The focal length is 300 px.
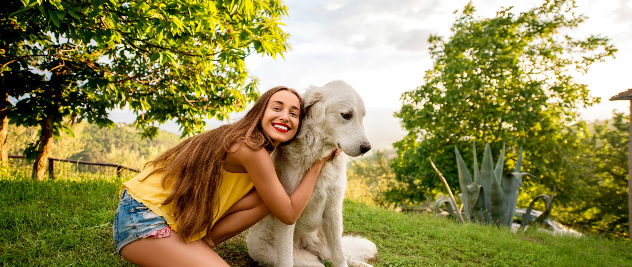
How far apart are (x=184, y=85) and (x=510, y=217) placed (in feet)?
21.4

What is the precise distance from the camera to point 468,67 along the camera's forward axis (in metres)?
9.84

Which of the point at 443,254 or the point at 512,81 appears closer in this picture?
the point at 443,254

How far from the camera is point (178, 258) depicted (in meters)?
1.83

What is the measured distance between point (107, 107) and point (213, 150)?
386 cm

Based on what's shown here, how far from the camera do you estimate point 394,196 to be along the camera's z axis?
11.2 metres

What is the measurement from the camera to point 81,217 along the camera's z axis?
2951 mm

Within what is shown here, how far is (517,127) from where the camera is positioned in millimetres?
9219

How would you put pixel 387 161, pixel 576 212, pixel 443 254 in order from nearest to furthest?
1. pixel 443 254
2. pixel 576 212
3. pixel 387 161

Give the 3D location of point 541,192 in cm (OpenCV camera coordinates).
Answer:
(869, 226, 1167)

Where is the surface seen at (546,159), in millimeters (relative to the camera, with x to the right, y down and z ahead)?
(7442, 826, 9789)

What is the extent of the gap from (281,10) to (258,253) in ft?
14.6

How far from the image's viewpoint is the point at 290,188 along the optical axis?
229 centimetres

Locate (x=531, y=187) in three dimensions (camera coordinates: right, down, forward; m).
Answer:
(7.58, 1.89, 10.66)

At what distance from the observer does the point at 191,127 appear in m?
5.91

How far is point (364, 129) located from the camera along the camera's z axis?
2.28 m

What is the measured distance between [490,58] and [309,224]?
10133mm

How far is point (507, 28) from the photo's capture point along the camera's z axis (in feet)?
34.4

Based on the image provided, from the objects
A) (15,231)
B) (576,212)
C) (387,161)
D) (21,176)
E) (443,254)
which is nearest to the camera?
(15,231)

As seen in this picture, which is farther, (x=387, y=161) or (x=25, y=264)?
(x=387, y=161)

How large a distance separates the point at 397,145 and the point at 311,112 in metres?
10.1

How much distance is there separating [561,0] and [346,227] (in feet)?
38.6

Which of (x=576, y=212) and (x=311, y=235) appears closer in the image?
(x=311, y=235)
